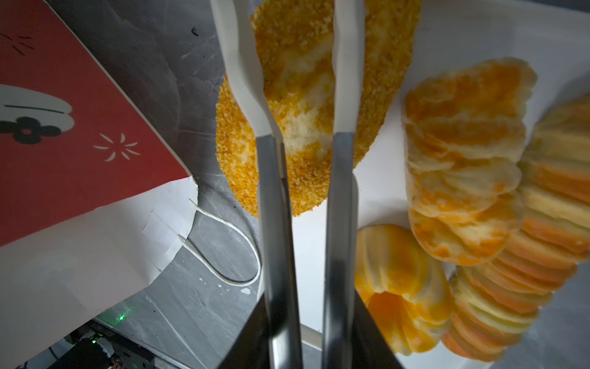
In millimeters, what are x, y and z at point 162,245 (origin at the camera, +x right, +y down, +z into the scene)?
(-186, 81, 261)

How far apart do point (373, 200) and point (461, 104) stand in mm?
90

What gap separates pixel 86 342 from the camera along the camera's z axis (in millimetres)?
340

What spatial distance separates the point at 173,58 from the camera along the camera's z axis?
187 millimetres

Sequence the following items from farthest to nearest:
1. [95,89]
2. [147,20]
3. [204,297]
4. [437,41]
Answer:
[204,297] → [147,20] → [95,89] → [437,41]

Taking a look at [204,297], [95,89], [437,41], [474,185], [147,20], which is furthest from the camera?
[204,297]

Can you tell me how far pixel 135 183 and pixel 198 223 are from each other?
0.108 m

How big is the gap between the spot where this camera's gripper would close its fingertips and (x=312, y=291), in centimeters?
14.3

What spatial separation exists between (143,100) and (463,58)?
276 mm

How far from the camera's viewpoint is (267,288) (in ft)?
0.225

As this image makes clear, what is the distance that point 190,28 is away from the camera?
0.176 m

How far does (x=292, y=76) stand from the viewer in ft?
0.333

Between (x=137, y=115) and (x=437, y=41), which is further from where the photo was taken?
(x=137, y=115)

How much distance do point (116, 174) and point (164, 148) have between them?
0.126 ft

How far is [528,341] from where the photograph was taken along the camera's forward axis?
0.184 metres

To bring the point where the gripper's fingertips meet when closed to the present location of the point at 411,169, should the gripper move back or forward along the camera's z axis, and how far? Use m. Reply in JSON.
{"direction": "forward", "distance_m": 0.041}

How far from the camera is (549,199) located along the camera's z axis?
12.3cm

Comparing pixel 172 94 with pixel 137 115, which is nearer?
pixel 137 115

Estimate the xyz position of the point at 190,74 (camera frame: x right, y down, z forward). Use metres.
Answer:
(-0.108, -0.088, 0.187)

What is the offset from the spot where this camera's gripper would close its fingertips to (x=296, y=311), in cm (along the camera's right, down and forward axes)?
(-0.3, -0.9, -2.5)

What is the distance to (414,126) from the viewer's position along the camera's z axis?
127 millimetres

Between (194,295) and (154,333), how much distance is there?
13.5cm

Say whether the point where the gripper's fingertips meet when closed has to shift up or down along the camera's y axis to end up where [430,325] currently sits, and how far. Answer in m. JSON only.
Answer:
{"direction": "down", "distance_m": 0.047}

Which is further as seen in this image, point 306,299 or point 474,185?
point 306,299

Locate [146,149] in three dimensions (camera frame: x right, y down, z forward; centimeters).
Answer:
(-12.4, -2.0, 15.7)

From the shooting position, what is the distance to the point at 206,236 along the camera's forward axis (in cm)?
24.0

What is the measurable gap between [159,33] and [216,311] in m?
0.302
